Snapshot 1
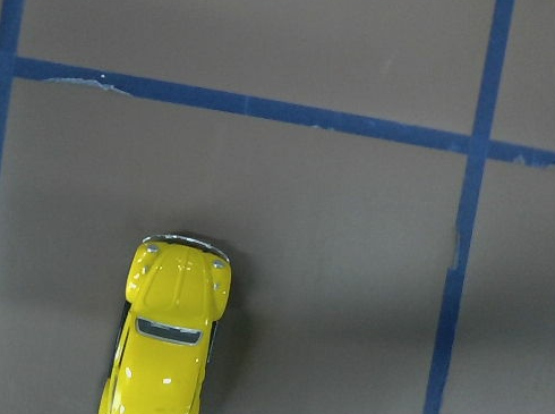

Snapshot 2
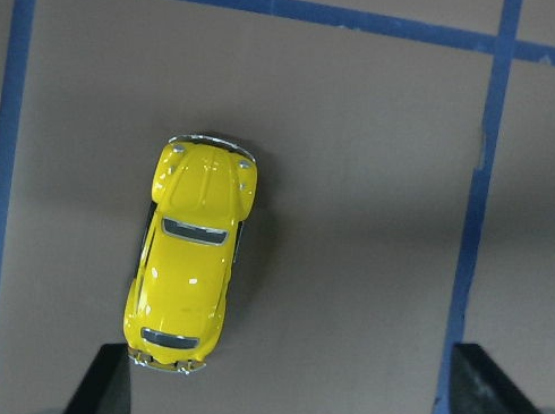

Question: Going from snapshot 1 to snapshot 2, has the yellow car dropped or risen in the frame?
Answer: risen

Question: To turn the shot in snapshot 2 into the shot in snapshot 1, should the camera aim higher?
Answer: yes

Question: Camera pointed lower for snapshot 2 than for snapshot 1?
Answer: yes

